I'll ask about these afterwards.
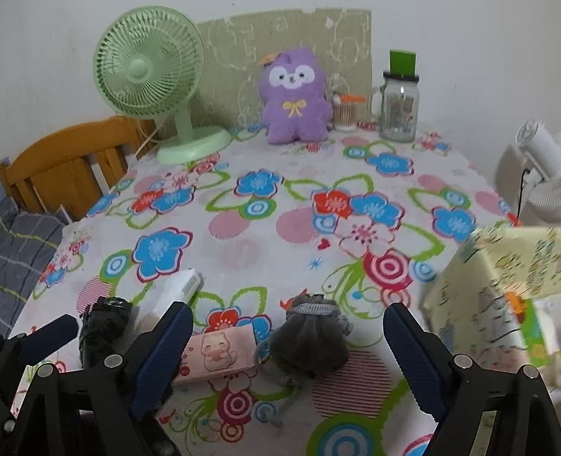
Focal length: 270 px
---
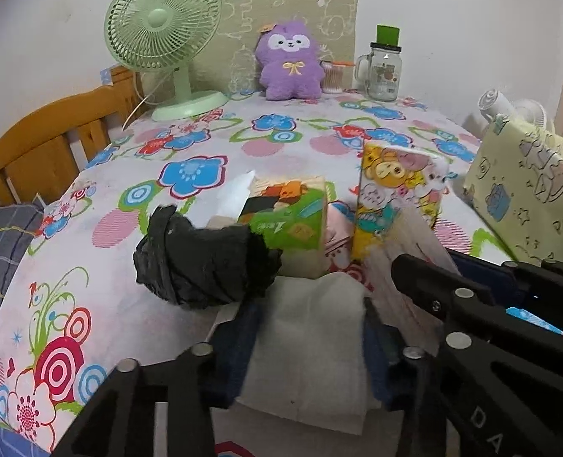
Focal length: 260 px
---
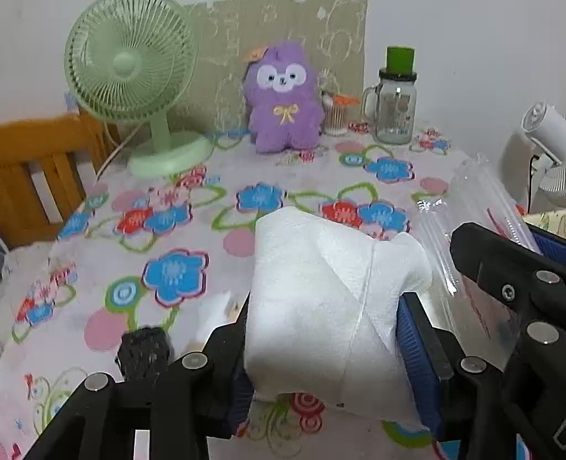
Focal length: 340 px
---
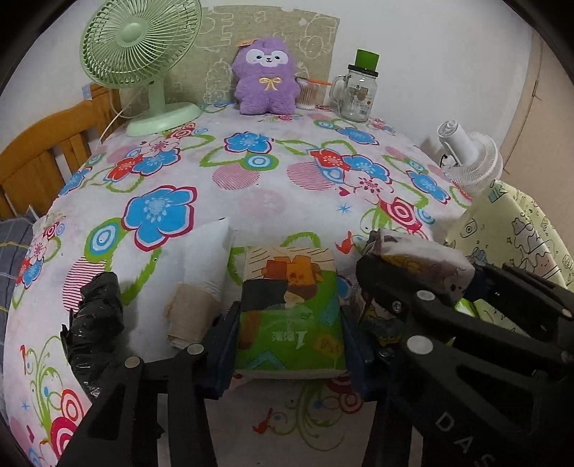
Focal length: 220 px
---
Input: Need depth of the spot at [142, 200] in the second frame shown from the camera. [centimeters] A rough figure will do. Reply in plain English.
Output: About 24 centimetres.
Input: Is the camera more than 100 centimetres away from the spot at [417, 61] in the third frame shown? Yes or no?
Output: no
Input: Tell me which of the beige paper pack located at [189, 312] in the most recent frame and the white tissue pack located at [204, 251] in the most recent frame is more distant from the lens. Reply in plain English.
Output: Looks like the white tissue pack.
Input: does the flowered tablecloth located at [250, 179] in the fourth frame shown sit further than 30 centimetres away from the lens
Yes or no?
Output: no
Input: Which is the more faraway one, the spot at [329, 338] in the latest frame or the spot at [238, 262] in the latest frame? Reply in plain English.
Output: The spot at [238, 262] in the latest frame is farther.
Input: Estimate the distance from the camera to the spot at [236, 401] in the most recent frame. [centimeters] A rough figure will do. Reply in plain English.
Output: The spot at [236, 401] in the most recent frame sits about 10 centimetres away.
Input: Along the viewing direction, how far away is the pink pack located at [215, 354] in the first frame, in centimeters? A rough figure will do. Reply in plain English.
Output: That's 18 centimetres.
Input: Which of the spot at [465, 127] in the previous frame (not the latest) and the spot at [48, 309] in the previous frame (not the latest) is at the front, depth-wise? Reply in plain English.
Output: The spot at [48, 309] in the previous frame (not the latest) is closest.
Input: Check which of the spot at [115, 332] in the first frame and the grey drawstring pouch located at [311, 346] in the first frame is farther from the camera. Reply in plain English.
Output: The spot at [115, 332] in the first frame is further away.
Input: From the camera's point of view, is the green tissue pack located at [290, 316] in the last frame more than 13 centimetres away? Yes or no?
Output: no
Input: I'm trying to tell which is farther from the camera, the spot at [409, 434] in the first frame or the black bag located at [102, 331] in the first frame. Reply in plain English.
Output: The black bag located at [102, 331] in the first frame lies farther out.
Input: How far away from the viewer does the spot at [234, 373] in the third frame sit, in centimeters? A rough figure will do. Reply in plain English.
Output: Around 8 centimetres.
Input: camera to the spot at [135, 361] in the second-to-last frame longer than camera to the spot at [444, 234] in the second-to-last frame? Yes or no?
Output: yes
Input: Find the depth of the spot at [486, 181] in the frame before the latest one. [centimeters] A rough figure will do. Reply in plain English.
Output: 10 centimetres or so.
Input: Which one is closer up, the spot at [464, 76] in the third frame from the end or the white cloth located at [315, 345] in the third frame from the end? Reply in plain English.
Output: It's the white cloth located at [315, 345] in the third frame from the end.
